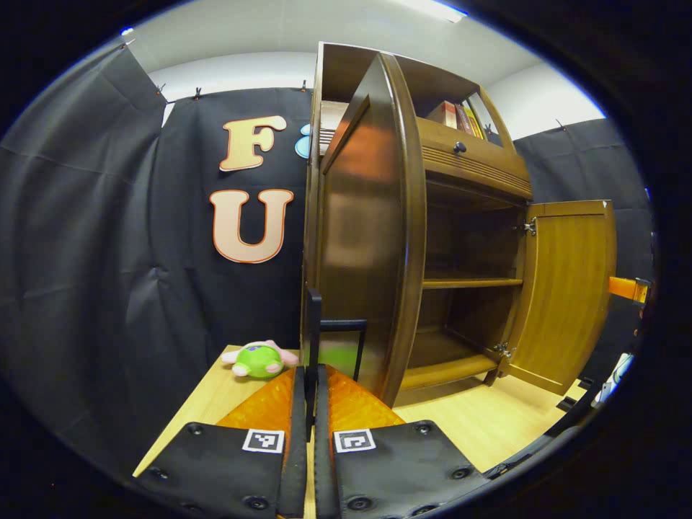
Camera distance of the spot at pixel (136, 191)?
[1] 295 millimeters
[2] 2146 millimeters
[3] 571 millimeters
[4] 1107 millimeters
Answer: 3
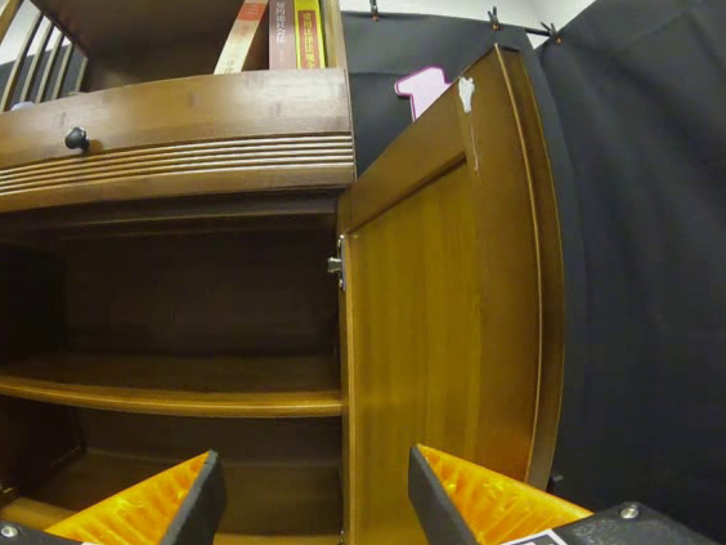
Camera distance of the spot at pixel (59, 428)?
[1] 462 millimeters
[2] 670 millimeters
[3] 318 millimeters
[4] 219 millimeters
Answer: 2
